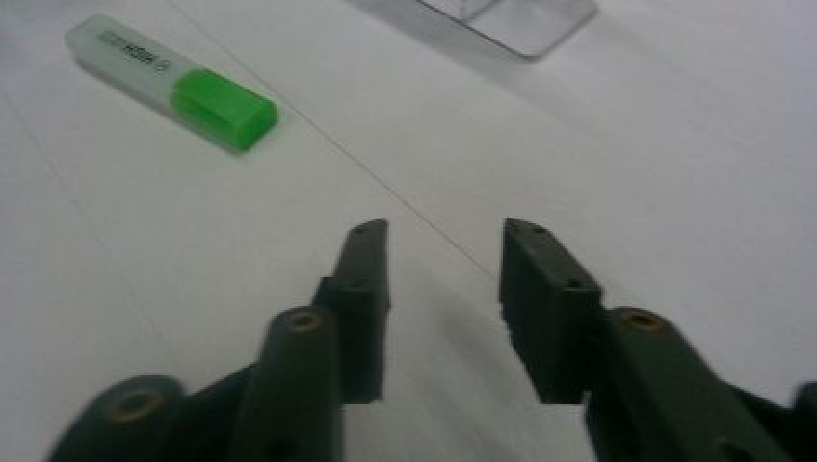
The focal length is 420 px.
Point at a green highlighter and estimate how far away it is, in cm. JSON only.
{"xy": [234, 114], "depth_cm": 16.5}
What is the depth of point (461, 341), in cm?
13.2
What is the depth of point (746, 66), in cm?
18.4
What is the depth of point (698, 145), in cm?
16.5
